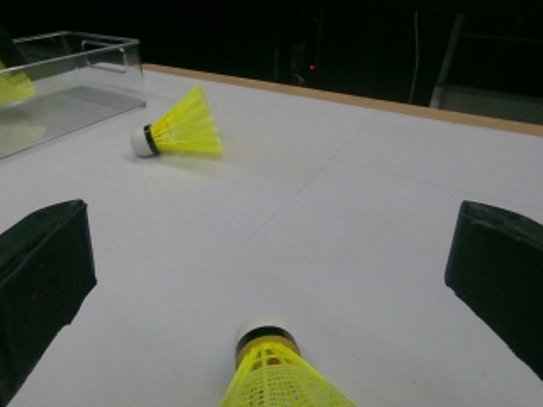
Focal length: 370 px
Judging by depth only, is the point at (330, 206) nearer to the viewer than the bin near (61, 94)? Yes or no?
Yes

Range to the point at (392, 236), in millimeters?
248 millimeters

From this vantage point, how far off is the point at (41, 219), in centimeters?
7.2 centimeters

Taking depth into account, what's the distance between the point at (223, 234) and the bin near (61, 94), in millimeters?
242 millimeters

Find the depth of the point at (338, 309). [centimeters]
19.4 centimeters

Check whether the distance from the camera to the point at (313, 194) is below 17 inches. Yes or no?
Yes

